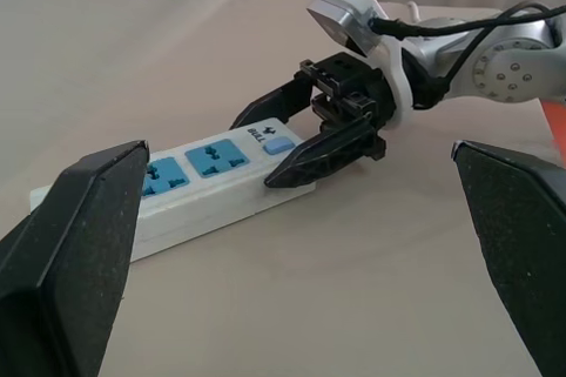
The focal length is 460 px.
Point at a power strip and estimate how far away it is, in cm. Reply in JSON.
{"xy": [202, 184], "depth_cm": 29.2}
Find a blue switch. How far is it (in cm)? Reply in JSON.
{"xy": [277, 145], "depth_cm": 31.7}
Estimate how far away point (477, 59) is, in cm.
32.5
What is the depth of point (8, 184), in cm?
35.4
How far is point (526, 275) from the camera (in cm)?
7.6
